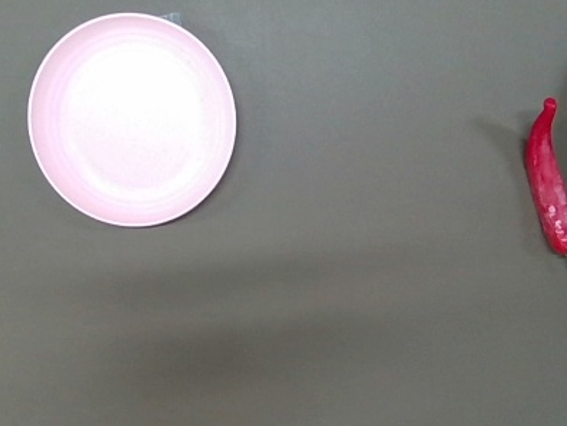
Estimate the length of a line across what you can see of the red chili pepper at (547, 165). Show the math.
Real size ≈ 14.0 cm
Edges: (537, 116), (566, 254)
Apparent size = sqrt((566 - 537)^2 + (254 - 116)^2) = 141 px
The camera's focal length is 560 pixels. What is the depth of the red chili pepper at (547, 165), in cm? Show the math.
Depth = focal length * real size / apparent size = 560 * 14.0 / 141 = 55.6 cm
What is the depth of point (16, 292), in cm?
58.4
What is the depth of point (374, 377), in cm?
59.6
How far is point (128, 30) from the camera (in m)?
0.520
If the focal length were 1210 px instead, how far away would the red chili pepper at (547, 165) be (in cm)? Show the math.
Depth = focal length * real size / apparent size = 1210 * 14.0 / 141 = 120.1 cm
